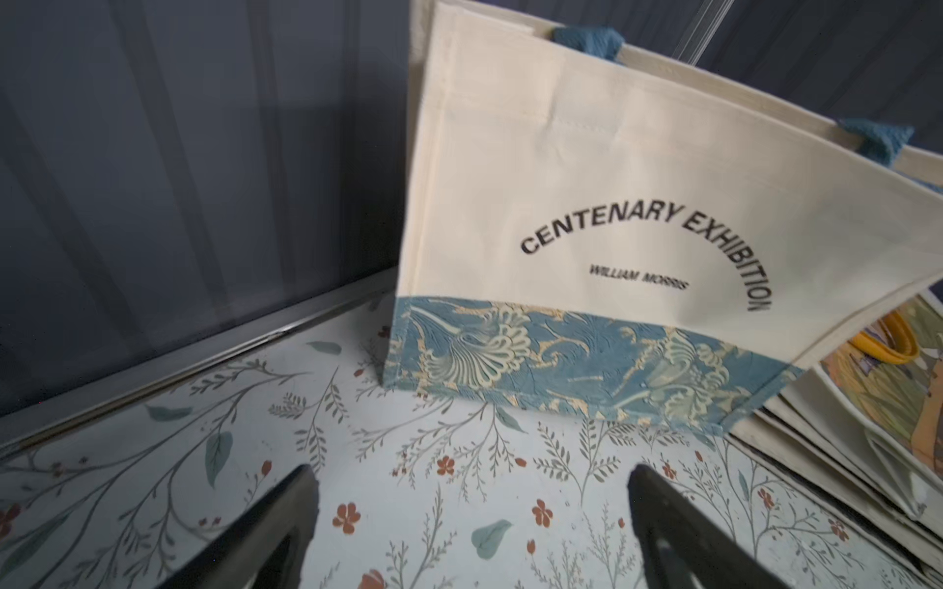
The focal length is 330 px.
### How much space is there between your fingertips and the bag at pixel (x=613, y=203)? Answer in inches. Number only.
5.4

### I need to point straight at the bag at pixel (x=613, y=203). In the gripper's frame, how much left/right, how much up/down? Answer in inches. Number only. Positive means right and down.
[2.8, -2.0]

